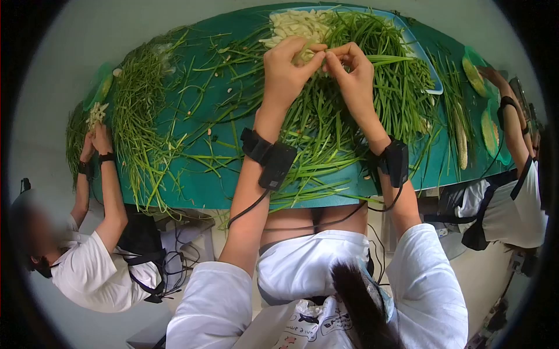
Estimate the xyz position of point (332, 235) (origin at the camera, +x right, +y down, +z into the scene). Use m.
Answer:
(0.138, 0.174, 0.442)

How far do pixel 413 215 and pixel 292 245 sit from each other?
303 mm

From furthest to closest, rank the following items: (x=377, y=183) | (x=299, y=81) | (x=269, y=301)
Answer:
(x=269, y=301)
(x=377, y=183)
(x=299, y=81)

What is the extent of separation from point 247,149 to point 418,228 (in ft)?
1.046

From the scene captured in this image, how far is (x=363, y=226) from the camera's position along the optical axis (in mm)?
455

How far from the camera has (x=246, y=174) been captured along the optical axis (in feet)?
0.926

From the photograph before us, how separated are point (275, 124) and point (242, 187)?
0.115 metres

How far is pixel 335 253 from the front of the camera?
0.413 meters

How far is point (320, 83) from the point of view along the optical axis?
0.995ft

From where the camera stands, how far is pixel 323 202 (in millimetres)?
333

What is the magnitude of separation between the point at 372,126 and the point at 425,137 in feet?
0.613

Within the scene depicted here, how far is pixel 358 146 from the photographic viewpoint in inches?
13.07

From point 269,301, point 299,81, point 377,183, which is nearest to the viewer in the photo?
point 299,81

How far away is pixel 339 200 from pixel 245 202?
17.8 cm

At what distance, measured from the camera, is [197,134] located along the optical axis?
1.202 ft

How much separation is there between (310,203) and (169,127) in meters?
0.376

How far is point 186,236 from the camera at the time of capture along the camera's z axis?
803 millimetres

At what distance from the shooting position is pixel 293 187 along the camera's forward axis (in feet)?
1.095

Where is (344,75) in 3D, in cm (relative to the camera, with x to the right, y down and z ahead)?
(9.3, -13.7, 22.0)

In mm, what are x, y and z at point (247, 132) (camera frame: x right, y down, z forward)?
(-50, -58, 269)

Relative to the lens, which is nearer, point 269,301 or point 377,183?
point 377,183
